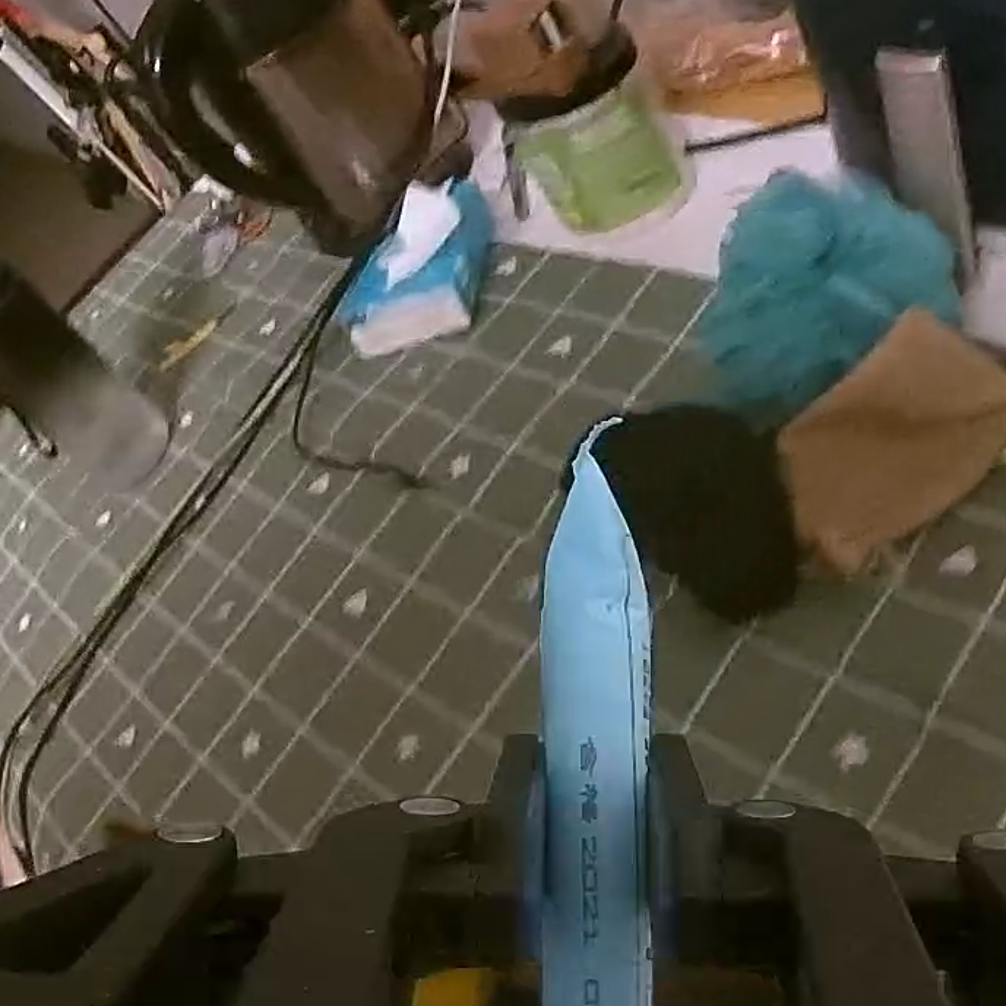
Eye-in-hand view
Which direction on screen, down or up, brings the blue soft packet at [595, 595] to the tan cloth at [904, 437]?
Up
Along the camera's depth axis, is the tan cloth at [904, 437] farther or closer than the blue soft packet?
Farther
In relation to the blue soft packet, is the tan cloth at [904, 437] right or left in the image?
Right
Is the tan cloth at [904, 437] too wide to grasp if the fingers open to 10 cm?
No
